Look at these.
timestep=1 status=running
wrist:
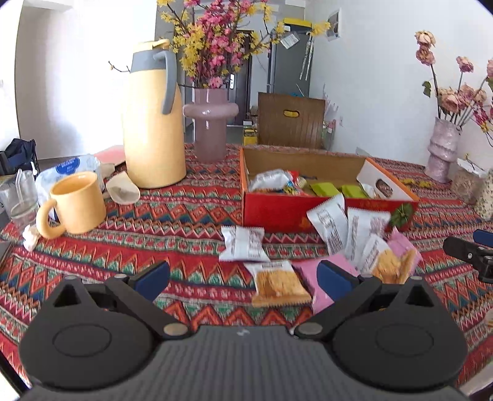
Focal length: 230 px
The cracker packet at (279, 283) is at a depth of 25 centimetres.
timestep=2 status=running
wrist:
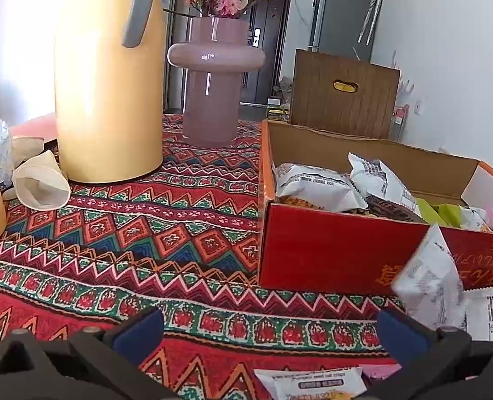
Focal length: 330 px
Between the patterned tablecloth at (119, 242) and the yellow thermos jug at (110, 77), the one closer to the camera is the patterned tablecloth.
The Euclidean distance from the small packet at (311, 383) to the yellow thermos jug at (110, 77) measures 33 centimetres.
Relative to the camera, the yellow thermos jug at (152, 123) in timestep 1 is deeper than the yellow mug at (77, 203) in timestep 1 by 11 centimetres.
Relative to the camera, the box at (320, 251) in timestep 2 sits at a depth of 22 centimetres.
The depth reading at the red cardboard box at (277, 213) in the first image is 33 centimetres.
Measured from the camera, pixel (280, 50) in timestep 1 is 257 centimetres away.
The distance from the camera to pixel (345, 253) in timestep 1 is 29 centimetres.
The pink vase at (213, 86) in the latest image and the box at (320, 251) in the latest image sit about 34 centimetres from each other.
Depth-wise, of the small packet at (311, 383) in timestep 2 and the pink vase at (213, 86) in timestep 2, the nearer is the small packet.
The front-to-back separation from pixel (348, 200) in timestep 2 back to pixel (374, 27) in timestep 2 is 238 centimetres.
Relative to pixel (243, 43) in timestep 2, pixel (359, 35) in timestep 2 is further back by 223 centimetres.
